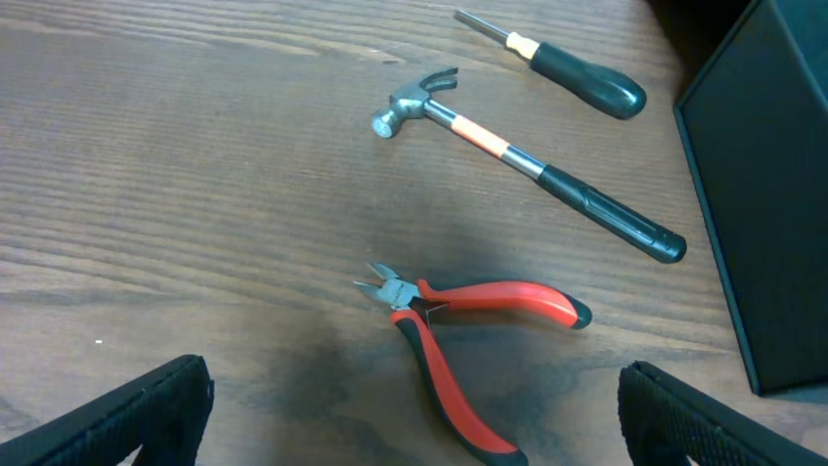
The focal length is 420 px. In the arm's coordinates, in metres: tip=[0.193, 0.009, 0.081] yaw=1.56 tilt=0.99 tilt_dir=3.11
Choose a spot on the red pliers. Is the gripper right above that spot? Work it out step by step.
Red pliers: pixel (498, 295)
Going straight down, the gripper lands at: (409, 427)
Offset right in the picture ≈ 0.039 m
Offset up in the picture ≈ 0.054 m
Picture right, in the arm's axes = (cos(yaw), sin(yaw)) = (cos(1.56), sin(1.56)) = (0.011, 1.000)
Picture up, in the arm's axes = (-sin(yaw), cos(yaw)) = (-1.000, 0.011)
Move = offset right × picture right + offset up × picture up = 0.039 × (0.011, 1.000) + 0.054 × (-1.000, 0.011) = (-0.054, 0.040) m
New position = tip + move = (0.193, 0.009) + (-0.054, 0.040) = (0.139, 0.049) m
Distance to move = √((-0.054)² + 0.040²) = 0.067 m
Lined up (within 0.02 m)? 0.067 ≥ 0.02, so no
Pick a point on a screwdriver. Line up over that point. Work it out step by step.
Screwdriver: pixel (604, 88)
Going straight down, the gripper lands at: (409, 427)
Offset right in the picture ≈ 0.117 m
Offset up in the picture ≈ 0.189 m
Picture right, in the arm's axes = (cos(yaw), sin(yaw)) = (cos(1.56), sin(1.56)) = (0.011, 1.000)
Picture up, in the arm's axes = (-sin(yaw), cos(yaw)) = (-1.000, 0.011)
Move = offset right × picture right + offset up × picture up = 0.117 × (0.011, 1.000) + 0.189 × (-1.000, 0.011) = (-0.188, 0.119) m
New position = tip + move = (0.193, 0.009) + (-0.188, 0.119) = (0.005, 0.128) m
Distance to move = √((-0.188)² + 0.119²) = 0.222 m
Lined up already (within 0.02 m)? 0.222 ≥ 0.02, so no
